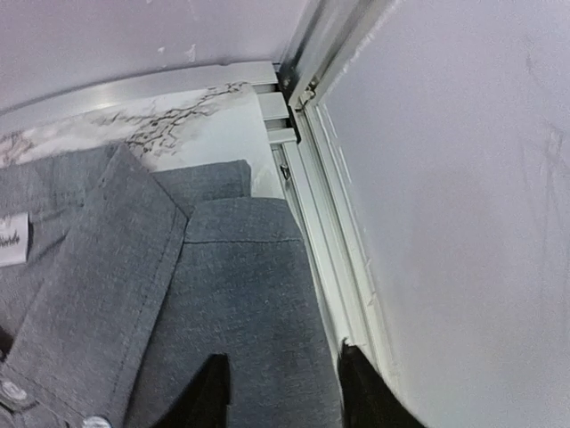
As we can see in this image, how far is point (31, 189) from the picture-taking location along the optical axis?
107 millimetres

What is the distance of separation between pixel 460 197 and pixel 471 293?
4.7 centimetres

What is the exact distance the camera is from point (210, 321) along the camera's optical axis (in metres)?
0.117

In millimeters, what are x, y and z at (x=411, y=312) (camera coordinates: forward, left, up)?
(168, -81, -61)

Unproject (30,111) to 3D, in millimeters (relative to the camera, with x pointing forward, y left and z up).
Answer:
(140, 153, 62)

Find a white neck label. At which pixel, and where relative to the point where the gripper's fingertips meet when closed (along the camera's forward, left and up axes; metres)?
(11, 239), offset (0.003, 0.115, 0.040)

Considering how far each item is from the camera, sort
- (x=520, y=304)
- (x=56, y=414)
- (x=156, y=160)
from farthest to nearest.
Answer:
(x=156, y=160) → (x=520, y=304) → (x=56, y=414)

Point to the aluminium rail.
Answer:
(312,205)

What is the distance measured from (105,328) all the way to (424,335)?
16.6cm

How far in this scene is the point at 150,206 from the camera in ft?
0.388

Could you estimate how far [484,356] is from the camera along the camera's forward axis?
11.7cm

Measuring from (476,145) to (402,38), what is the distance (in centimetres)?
7.2

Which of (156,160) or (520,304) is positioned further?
(156,160)

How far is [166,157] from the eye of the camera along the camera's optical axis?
156 millimetres

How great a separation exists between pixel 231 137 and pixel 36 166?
0.105 m

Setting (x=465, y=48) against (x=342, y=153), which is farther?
(x=342, y=153)

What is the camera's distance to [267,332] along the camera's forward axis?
12.2cm

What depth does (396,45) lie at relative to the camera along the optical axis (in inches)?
5.65

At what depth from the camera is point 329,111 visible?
215 mm
